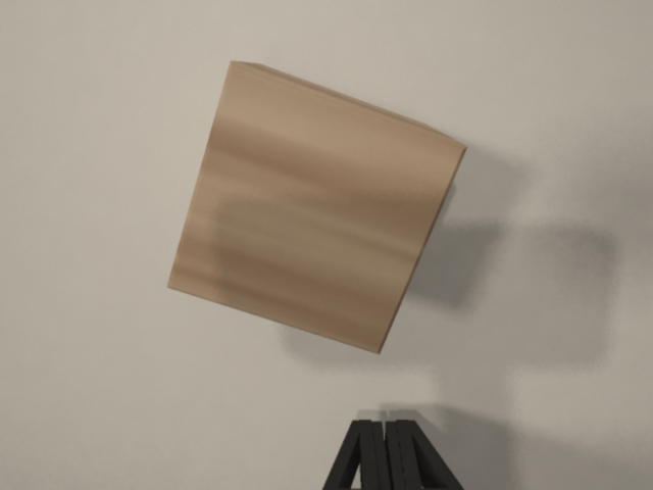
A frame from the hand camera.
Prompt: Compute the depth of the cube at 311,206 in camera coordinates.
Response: ~7.7 cm

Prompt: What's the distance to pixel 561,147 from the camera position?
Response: ~10.8 cm

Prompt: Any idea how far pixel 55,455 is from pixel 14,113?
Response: ~7.9 cm

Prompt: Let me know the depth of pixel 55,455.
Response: ~13.0 cm

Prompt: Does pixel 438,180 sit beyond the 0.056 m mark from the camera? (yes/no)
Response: Yes

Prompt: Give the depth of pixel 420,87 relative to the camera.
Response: ~10.5 cm

